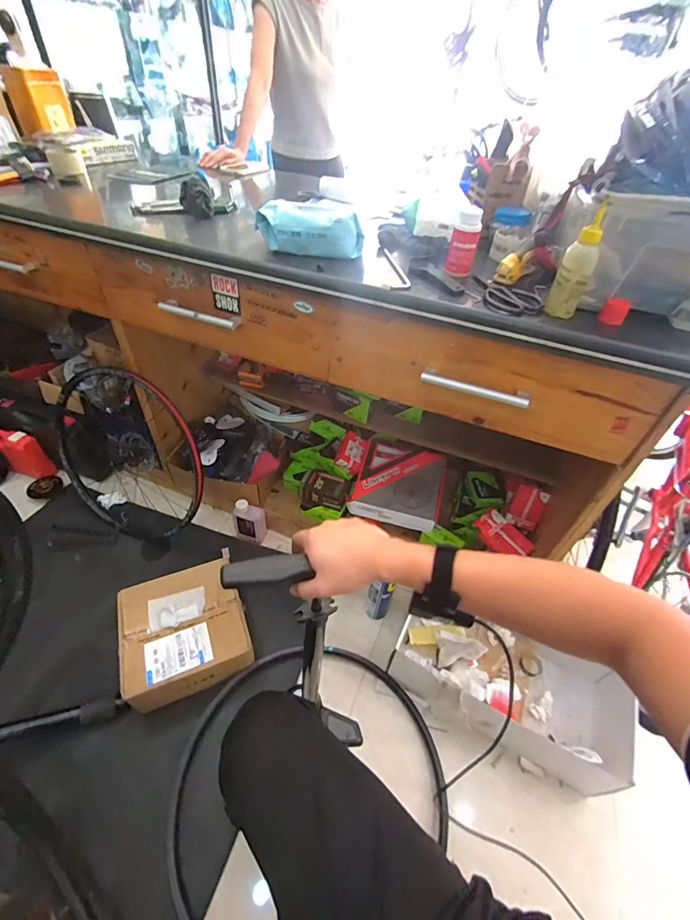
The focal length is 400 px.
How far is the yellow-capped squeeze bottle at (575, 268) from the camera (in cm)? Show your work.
Edge pixels: (602, 202), (559, 319)
Actual span ≈ 17.2 cm
Span in pixels = √((602 - 559)² + (319 - 202)²) = 125 px
Depth = focal length · actual span / span in pixels = 400 · 17.2 / 125 = 55.0 cm
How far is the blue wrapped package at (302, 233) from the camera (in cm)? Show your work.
Edge pixels: (255, 224), (363, 231)
Actual span ≈ 19.0 cm
Span in pixels = √((363 - 255)² + (231 - 224)²) = 108 px
Depth = focal length · actual span / span in pixels = 400 · 19.0 / 108 = 70.4 cm
